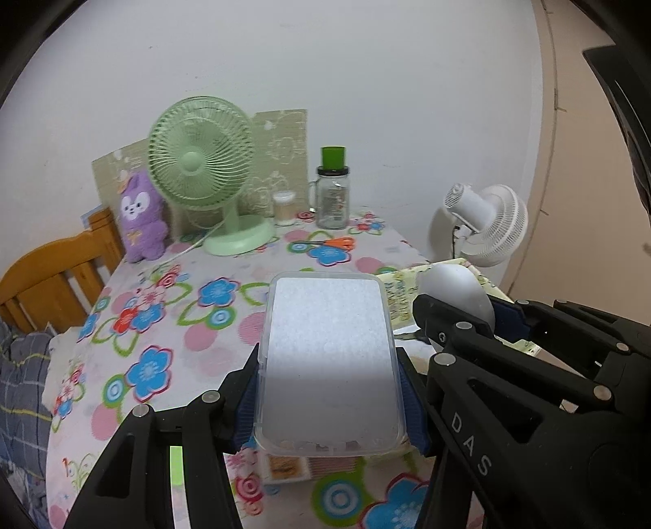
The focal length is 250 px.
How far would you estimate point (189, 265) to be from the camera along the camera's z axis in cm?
46.6

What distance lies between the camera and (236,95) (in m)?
0.438

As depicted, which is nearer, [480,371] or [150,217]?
[480,371]

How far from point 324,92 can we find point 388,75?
0.198 metres

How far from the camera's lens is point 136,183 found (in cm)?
43.8

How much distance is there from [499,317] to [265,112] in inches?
24.67

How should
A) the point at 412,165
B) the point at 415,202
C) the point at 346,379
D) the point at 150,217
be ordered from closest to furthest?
1. the point at 346,379
2. the point at 150,217
3. the point at 412,165
4. the point at 415,202

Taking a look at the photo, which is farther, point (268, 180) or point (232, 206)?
point (268, 180)

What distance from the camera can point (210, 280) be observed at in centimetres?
42.2

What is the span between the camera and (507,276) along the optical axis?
3.650ft

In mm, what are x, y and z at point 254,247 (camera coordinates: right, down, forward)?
(-155, -78, 505)

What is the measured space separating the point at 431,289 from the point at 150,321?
1.359 ft

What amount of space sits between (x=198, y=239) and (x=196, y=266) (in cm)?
13.6

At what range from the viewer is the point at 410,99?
1.810ft

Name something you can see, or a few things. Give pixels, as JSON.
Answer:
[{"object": "clear plastic box", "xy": [329, 361]}]

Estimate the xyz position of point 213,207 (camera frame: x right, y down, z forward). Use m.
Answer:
(-0.214, -0.144, 0.417)

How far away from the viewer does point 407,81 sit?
512 millimetres

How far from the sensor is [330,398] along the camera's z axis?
0.087 metres
